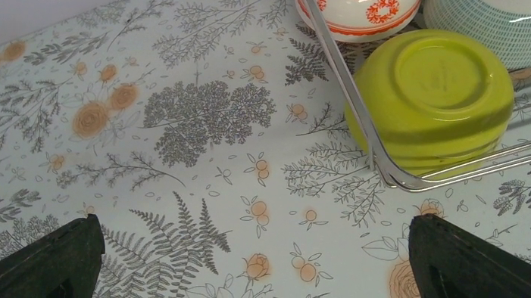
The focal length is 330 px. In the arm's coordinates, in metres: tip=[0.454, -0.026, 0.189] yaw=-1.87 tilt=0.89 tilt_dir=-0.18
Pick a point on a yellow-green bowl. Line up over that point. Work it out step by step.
Yellow-green bowl: at (432, 78)
Going straight down, the gripper lands at: (290, 255)
Offset right in the picture ≈ 0.103 m
Offset up in the picture ≈ 0.102 m
Picture right, in the arm's axes = (cos(yaw), sin(yaw)) = (cos(-1.87), sin(-1.87)) = (-0.295, -0.956)
Picture up, in the arm's axes = (-sin(yaw), cos(yaw)) = (0.956, -0.295)
Move = offset right · picture right + offset up · picture up = 0.103 · (-0.295, -0.956) + 0.102 · (0.956, -0.295) = (0.067, -0.129) m
Goal = tip + move = (0.454, -0.026) + (0.067, -0.129) = (0.521, -0.155) m
Distance to move = √(0.067² + (-0.129)²) = 0.145 m
Lined up to begin with (within 0.02 m)? 0.145 ≥ 0.02, so no
